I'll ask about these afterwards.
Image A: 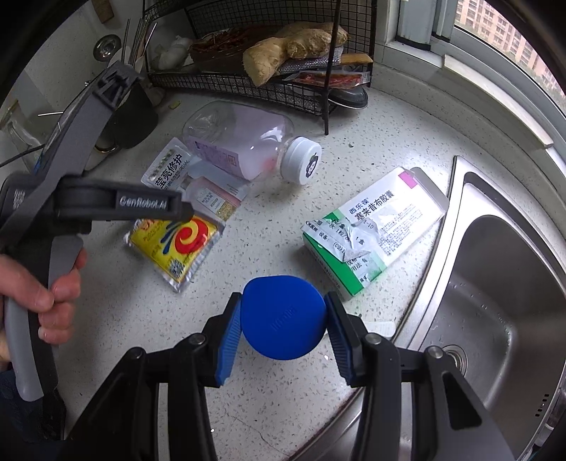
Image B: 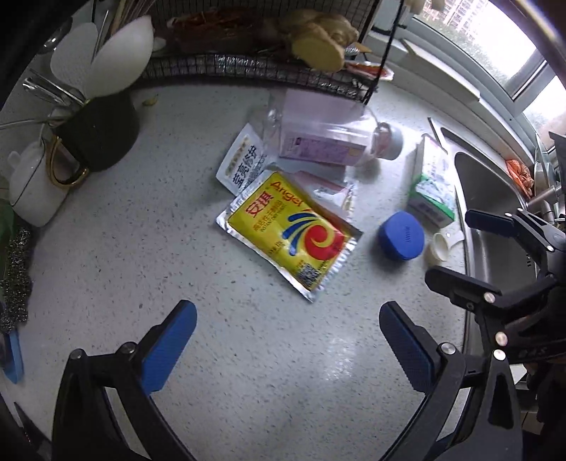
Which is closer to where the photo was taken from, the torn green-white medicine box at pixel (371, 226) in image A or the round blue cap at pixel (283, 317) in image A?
The round blue cap is closest.
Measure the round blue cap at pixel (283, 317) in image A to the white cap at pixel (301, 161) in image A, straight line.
~119 mm
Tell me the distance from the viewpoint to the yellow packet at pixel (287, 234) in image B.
Close to 176 mm.
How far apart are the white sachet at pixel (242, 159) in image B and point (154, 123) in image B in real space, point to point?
About 138 mm.
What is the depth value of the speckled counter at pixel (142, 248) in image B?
Roughly 161 mm.
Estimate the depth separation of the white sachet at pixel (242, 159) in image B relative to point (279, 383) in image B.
Just about 39 mm.
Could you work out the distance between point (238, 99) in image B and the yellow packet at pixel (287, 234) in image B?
The distance is about 187 mm.
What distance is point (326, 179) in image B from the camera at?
It's about 202 mm away.
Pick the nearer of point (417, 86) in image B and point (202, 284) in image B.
The nearer one is point (202, 284) in image B.
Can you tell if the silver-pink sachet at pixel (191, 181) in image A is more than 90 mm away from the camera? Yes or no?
yes
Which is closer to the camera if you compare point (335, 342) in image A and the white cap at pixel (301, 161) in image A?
Going with point (335, 342) in image A.
